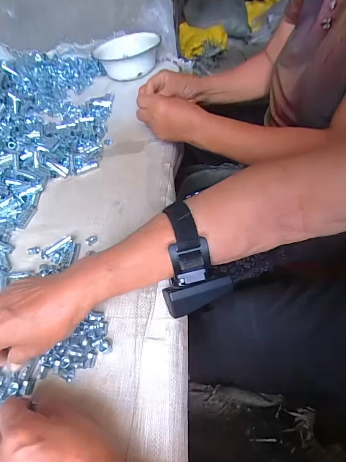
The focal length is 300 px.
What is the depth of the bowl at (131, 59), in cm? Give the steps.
Endpoints: (94, 57), (160, 36)
True size ≈ 18.2 cm
Size in the image = √((160 − 94)² + (57 − 36)²) = 69 px
Depth = focal length × true size ÷ size in the image = 300 × 18.2 ÷ 69 = 79.1 cm
